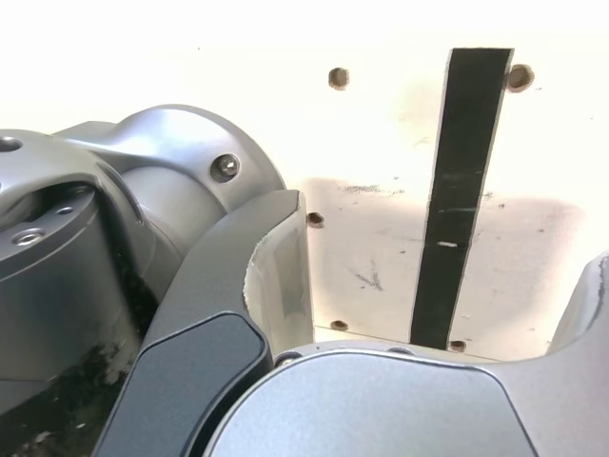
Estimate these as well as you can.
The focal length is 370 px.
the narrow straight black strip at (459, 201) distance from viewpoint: 16.1 cm
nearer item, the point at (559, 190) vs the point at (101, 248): the point at (101, 248)
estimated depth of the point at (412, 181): 16.3 cm
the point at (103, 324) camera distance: 9.8 cm
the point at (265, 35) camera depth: 14.8 cm
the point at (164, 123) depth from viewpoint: 16.6 cm
